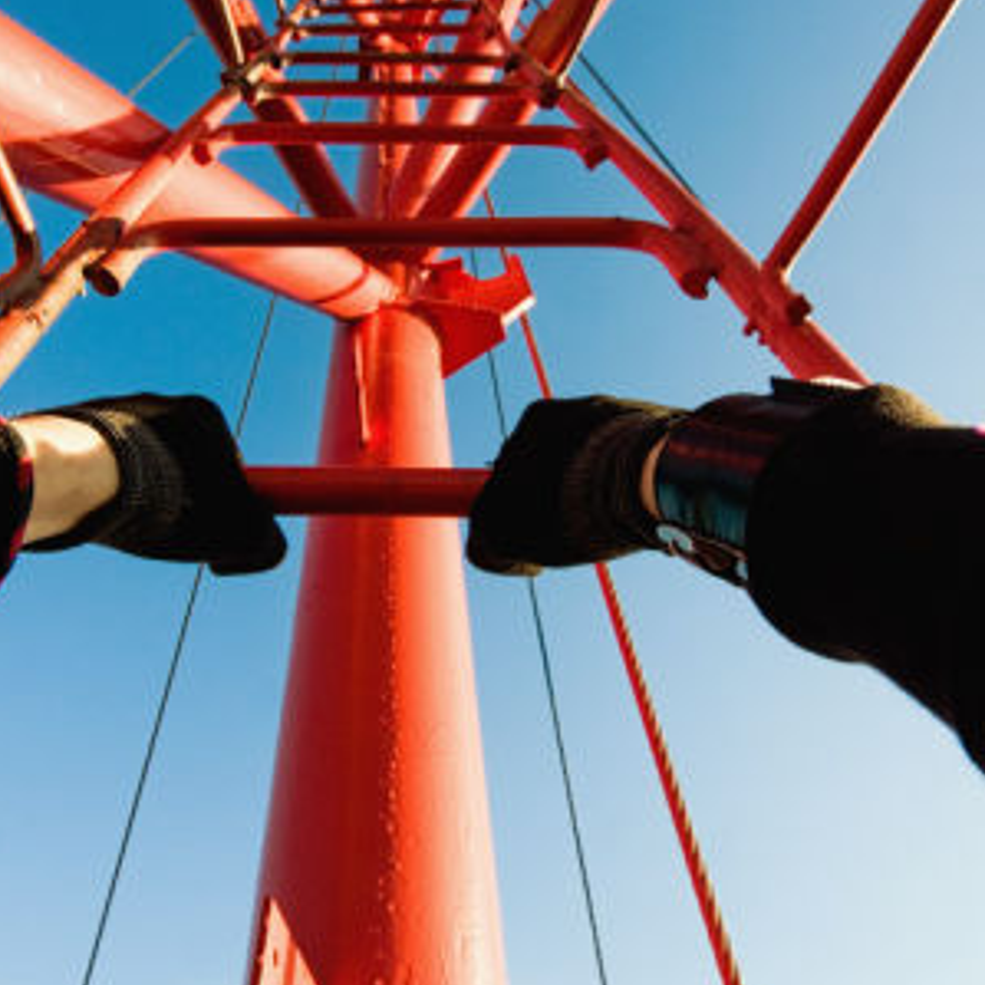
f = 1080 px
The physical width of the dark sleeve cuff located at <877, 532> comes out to 11.0 cm.
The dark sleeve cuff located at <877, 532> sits 52.7 cm from the camera.
